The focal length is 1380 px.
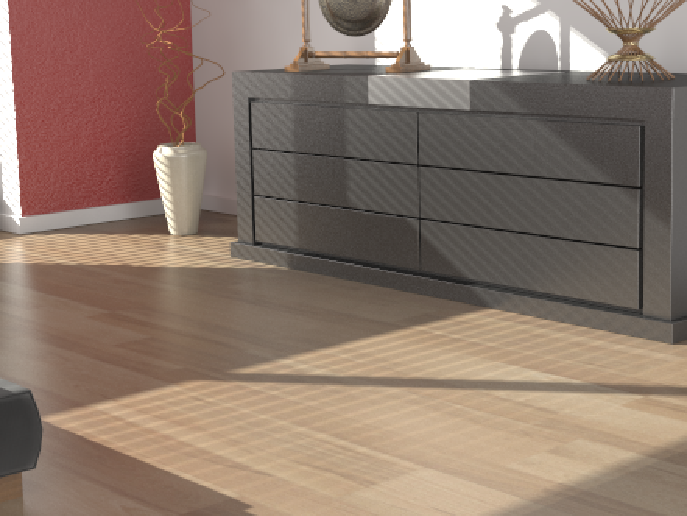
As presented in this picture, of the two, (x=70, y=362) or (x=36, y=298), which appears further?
(x=36, y=298)

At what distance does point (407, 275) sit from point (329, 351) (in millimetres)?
692

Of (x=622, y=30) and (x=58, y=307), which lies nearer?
(x=622, y=30)

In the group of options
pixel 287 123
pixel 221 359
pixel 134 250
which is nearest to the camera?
pixel 221 359

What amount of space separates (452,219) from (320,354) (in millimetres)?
713

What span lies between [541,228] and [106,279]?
141 cm

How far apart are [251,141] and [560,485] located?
7.58 ft

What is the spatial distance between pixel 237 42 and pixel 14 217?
1.07 metres

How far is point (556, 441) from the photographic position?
2.58 m

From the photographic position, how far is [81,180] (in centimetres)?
528

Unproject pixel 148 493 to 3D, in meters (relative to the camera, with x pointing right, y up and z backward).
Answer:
(-0.33, -0.40, -2.38)

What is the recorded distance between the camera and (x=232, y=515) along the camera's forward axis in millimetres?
2264

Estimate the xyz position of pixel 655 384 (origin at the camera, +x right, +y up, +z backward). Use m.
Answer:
(0.66, -0.27, -2.94)

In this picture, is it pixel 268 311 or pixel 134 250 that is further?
pixel 134 250

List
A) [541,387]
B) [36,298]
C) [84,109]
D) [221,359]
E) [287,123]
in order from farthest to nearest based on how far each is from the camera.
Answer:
[84,109] > [287,123] > [36,298] > [221,359] > [541,387]

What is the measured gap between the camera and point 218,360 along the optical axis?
3.24 meters

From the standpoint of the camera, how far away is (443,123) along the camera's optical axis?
3763mm

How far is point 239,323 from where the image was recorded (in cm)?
361

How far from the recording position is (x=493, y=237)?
368 centimetres

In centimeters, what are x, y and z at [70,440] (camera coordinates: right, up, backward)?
(-52, -35, -268)

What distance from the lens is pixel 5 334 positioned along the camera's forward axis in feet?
11.7

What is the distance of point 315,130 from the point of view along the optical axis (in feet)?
13.7

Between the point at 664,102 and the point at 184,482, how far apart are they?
1497 millimetres
